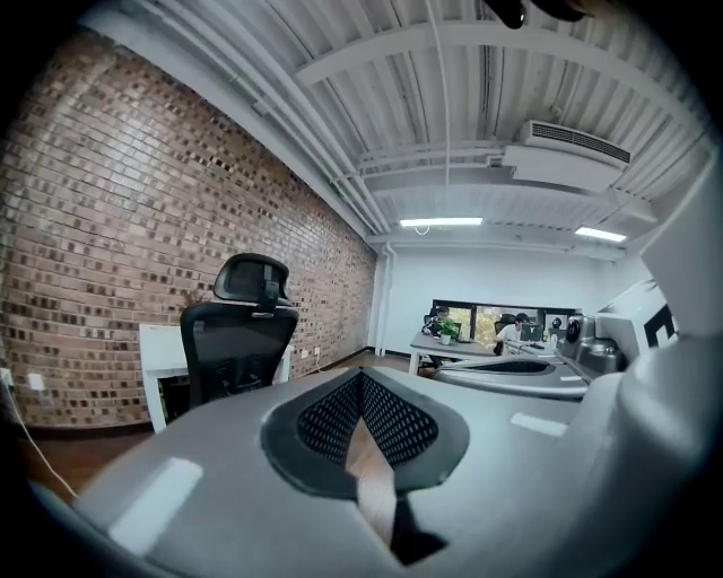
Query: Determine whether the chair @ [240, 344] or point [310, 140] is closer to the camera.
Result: the chair @ [240, 344]
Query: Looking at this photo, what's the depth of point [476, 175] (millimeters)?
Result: 1663 millimeters
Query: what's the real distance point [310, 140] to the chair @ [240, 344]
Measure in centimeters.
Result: 175.0 centimeters
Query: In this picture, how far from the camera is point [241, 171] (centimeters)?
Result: 105.4 centimeters
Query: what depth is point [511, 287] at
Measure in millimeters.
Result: 2851 millimeters
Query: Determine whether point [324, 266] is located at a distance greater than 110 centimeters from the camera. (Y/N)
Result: Y
